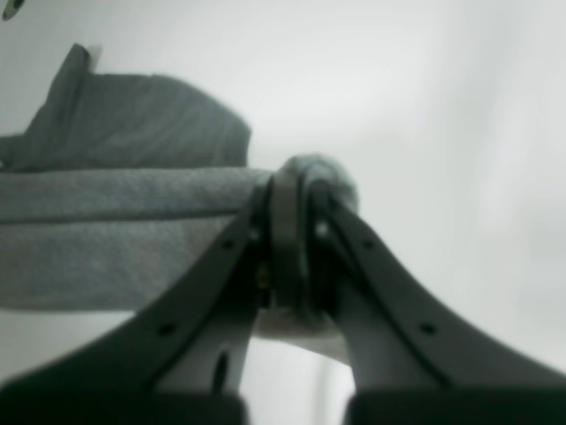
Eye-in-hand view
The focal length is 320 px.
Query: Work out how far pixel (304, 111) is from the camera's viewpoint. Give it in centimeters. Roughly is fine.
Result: About 28 centimeters from the camera.
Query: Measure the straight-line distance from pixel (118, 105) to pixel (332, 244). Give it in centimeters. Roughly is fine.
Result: Looks like 37 centimeters.
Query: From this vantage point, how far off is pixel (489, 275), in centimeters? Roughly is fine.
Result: Approximately 19 centimeters.
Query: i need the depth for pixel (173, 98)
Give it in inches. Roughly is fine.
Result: Somewhere near 14 inches.
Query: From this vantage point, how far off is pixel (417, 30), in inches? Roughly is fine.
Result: Estimated at 10 inches.
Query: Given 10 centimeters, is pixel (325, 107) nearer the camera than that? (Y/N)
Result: N
